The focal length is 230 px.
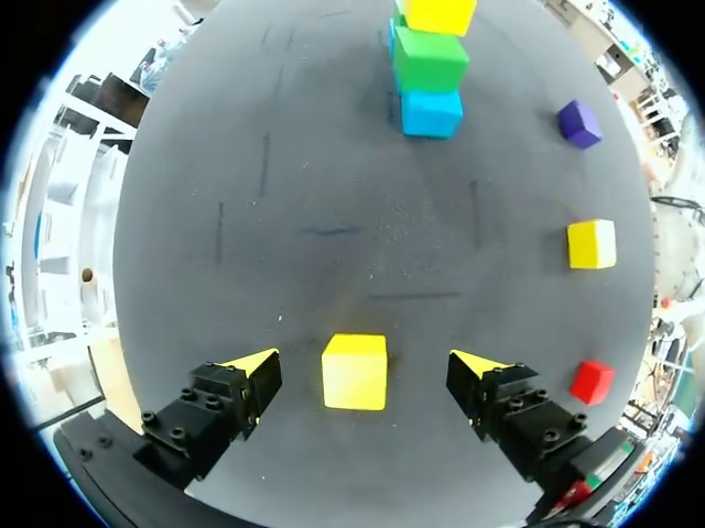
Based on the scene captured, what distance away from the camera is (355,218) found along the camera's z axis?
0.126m

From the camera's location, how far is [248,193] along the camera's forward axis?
12.9 cm

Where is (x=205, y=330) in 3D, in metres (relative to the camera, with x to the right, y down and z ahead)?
(-0.110, 0.043, 0.131)

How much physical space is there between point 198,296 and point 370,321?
119 mm

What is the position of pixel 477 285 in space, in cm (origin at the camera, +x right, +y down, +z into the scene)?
(6.6, 1.0, 12.3)

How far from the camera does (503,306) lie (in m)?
0.122

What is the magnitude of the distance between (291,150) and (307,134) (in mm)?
15

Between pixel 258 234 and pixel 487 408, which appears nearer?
pixel 487 408

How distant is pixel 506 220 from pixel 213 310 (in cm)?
19.8

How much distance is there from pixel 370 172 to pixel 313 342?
104 mm

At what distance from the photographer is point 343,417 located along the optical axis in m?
0.127

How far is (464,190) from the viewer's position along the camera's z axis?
4.83 inches

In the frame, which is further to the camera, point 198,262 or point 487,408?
point 198,262

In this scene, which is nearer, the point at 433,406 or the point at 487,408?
the point at 487,408

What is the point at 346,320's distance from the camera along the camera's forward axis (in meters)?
0.127

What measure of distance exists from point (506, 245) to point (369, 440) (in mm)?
154

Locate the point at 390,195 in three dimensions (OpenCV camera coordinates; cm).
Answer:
(1.5, -4.1, 12.5)

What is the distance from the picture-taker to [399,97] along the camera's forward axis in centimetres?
12.4

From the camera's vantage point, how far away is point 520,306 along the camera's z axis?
4.77 inches

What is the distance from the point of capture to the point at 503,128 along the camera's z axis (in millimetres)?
120

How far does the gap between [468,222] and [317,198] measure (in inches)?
3.47
